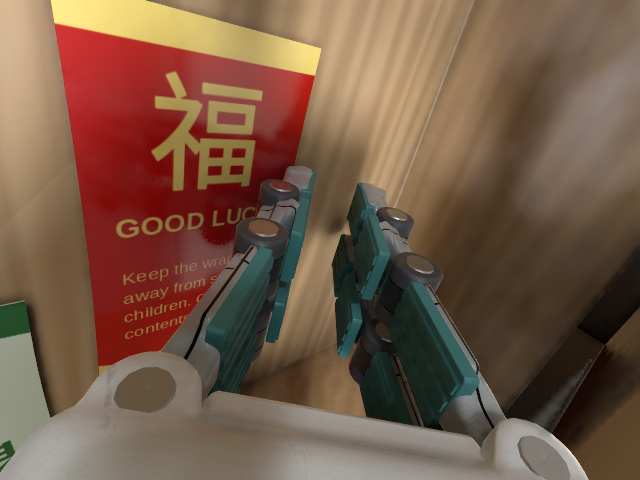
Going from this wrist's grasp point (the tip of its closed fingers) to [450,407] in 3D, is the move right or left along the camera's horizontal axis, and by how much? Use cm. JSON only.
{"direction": "right", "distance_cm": 2.5}

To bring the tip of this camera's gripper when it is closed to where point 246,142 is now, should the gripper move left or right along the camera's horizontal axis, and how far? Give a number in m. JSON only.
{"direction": "left", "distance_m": 0.030}

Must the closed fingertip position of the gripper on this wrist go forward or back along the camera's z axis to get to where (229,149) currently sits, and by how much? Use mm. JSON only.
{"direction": "back", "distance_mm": 20}

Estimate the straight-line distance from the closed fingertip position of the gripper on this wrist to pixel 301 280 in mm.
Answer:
67

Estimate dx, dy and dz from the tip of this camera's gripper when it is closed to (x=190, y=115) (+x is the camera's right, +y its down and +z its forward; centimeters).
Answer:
(-4.5, -4.2, -3.5)

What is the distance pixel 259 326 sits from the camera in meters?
0.106

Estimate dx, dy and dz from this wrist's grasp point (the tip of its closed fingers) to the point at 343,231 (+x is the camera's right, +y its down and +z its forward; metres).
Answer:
(0.013, -0.006, 0.062)

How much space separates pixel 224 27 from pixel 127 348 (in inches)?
5.26

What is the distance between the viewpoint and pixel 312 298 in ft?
0.752

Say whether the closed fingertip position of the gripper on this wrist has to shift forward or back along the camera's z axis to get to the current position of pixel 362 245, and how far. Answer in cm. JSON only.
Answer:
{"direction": "back", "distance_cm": 2.7}

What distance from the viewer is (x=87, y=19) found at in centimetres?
8.7

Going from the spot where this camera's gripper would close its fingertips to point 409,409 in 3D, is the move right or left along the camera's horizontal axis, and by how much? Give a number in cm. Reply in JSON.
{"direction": "right", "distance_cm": 2.2}

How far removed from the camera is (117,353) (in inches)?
5.78

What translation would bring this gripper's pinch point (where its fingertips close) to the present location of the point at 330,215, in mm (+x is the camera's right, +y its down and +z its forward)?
(4, -14, 46)

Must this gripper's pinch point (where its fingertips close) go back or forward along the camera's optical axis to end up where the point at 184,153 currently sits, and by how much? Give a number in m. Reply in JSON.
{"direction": "back", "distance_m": 0.030}

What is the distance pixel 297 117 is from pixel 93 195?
0.264ft

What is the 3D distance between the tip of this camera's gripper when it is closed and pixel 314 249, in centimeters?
5.3

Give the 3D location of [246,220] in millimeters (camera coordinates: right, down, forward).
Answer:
(-21, -6, 97)

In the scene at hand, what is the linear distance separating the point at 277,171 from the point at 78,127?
7.3 cm

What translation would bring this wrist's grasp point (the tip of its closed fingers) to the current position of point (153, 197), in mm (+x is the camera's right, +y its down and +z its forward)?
(-61, -15, -29)
